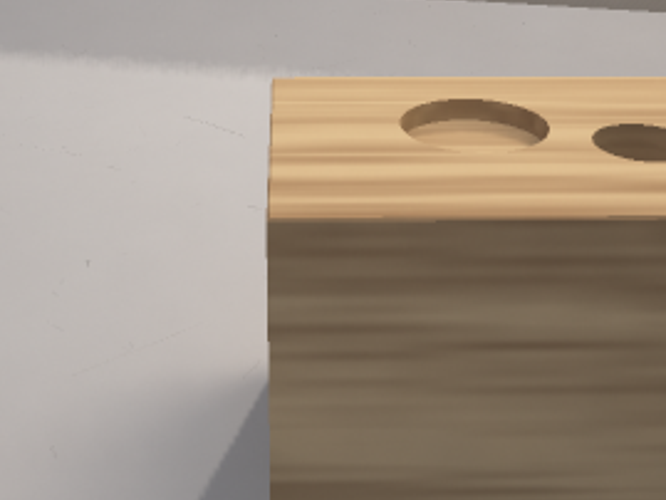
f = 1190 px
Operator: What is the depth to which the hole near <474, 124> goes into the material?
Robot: Approximately 5 millimetres
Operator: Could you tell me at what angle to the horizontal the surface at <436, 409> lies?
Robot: Approximately 90 deg
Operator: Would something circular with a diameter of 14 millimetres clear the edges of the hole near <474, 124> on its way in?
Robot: Yes
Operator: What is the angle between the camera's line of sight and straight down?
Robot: Approximately 63 deg
